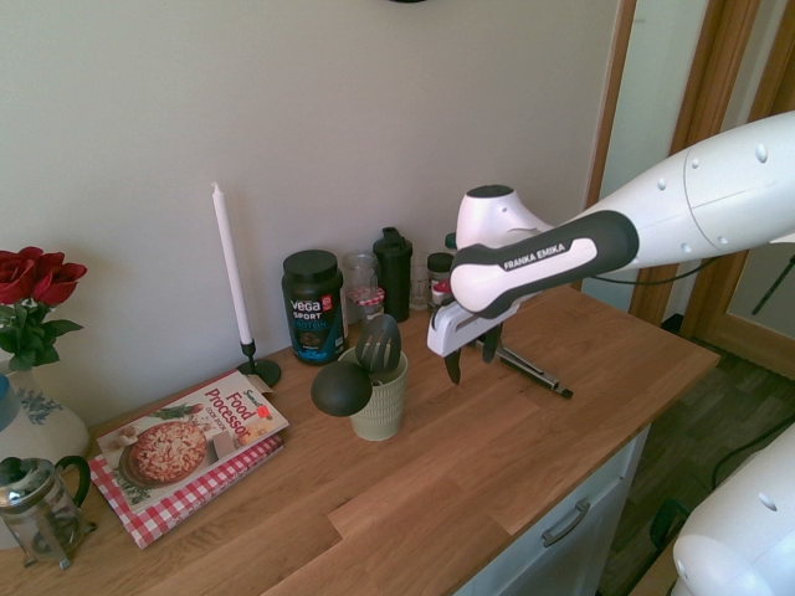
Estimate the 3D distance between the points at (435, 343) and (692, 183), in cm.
43.7
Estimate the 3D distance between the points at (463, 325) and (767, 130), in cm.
47.3
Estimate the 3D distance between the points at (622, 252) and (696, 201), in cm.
7.6
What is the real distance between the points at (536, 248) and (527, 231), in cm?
12.8
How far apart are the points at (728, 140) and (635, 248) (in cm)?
11.7
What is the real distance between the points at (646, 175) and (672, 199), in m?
0.044
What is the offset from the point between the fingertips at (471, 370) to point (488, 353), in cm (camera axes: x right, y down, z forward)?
3.3, -3.1, 0.6
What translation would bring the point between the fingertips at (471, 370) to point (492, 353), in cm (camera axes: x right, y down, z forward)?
3.9, -3.2, 0.1
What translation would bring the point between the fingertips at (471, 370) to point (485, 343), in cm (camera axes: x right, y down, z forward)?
2.6, -5.0, 0.4
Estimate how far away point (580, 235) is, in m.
0.503
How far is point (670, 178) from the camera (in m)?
0.461
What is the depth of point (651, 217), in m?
0.469
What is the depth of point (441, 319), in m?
0.761
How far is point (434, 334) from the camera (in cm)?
77.8
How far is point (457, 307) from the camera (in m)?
0.773
